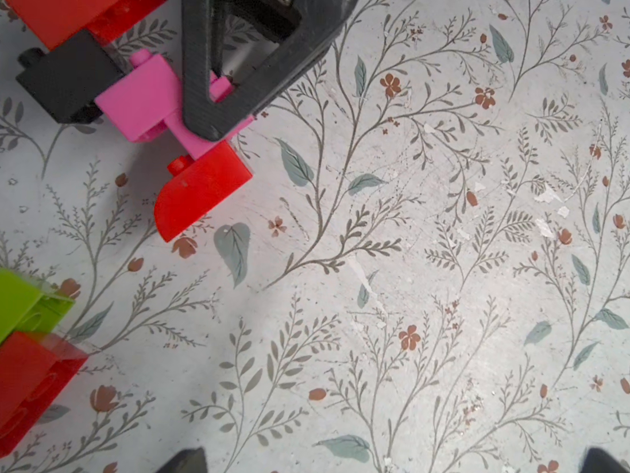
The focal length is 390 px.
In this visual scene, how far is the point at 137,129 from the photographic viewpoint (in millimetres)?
180

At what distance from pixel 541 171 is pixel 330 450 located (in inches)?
9.22

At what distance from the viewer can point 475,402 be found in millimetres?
225

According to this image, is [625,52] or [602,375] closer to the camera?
[602,375]

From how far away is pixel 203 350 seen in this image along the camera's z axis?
0.710ft

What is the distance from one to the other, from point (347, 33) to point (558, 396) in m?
0.27

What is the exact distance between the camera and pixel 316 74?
26.4cm

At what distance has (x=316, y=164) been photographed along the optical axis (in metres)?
0.25

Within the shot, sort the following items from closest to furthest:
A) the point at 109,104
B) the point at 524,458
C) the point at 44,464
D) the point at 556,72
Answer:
the point at 109,104
the point at 44,464
the point at 524,458
the point at 556,72

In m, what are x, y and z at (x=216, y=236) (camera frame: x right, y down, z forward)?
(-0.053, 0.000, 0.231)

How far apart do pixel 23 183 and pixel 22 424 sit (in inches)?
4.28

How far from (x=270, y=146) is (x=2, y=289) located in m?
0.14

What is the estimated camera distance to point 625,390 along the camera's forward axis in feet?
0.78

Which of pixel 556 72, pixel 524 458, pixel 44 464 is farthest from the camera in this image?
pixel 556 72

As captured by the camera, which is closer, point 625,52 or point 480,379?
point 480,379

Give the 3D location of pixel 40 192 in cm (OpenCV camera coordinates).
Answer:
(-13.5, -2.0, 22.6)

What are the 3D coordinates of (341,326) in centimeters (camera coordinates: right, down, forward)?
(1.7, 5.0, 22.7)

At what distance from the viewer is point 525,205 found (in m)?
0.26

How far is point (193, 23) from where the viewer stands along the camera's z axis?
166 millimetres

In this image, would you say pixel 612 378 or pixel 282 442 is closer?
pixel 282 442

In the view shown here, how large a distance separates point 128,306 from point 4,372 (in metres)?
0.05

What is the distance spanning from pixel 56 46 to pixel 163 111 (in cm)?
4.2

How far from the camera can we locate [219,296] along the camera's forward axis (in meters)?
0.22
